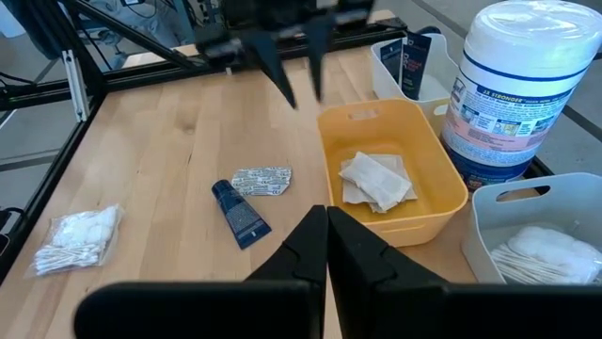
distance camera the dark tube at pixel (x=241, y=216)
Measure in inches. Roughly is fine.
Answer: 16 in
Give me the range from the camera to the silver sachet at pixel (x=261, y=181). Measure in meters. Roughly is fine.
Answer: 0.46 m
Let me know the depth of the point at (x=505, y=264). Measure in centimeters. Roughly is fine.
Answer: 31 cm
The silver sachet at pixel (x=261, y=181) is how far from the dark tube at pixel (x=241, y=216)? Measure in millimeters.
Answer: 74 mm
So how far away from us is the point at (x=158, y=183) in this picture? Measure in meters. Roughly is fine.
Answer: 0.49 m
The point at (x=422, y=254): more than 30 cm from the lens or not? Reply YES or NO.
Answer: YES
